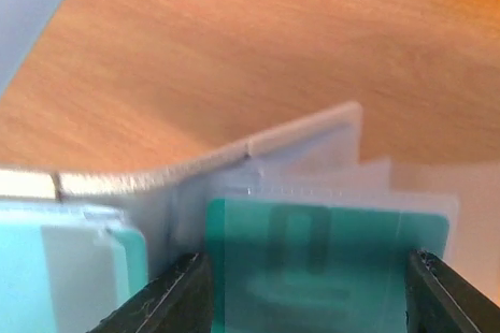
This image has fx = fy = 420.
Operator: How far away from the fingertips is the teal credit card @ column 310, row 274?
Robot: 0.3 cm
